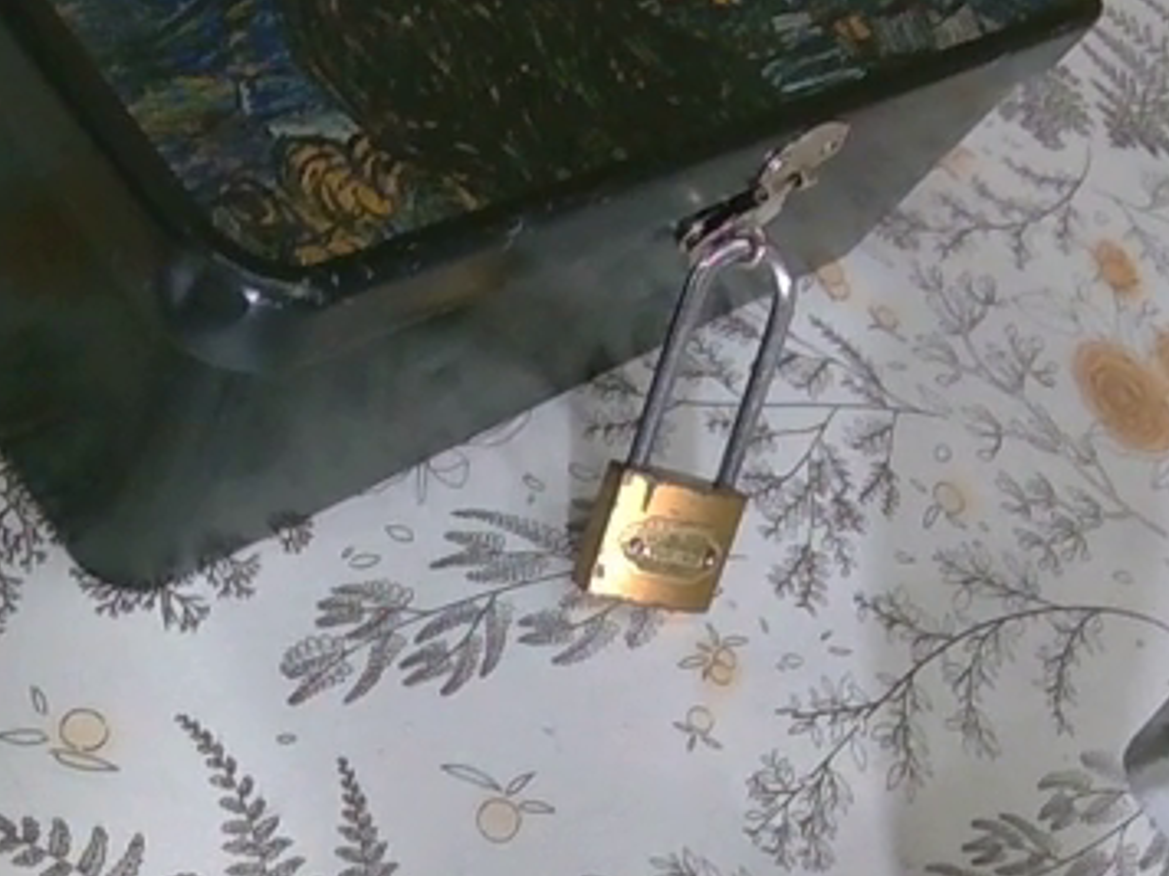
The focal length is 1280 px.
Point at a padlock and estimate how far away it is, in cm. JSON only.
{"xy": [658, 533], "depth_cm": 24.9}
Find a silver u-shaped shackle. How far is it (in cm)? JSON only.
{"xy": [740, 247], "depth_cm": 23.5}
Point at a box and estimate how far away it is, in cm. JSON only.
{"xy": [270, 149], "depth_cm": 15.8}
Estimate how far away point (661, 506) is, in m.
0.247
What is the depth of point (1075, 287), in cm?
39.0
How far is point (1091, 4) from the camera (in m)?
0.278
